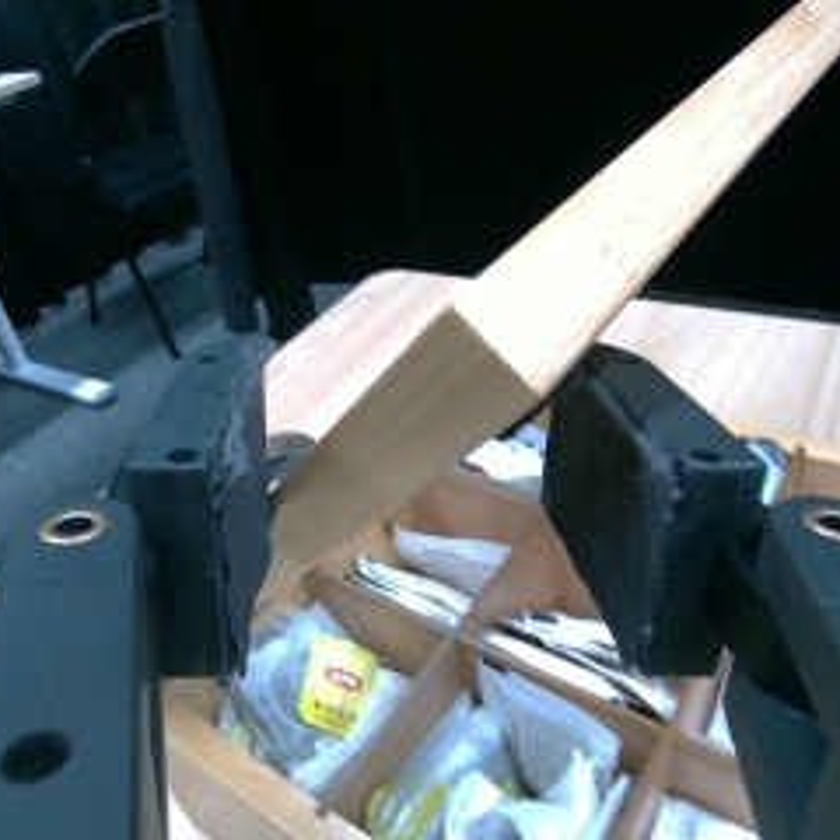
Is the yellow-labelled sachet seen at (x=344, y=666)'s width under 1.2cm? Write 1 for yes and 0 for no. 0
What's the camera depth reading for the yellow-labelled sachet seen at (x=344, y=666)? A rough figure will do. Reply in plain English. The depth of the yellow-labelled sachet seen at (x=344, y=666) is 27cm.
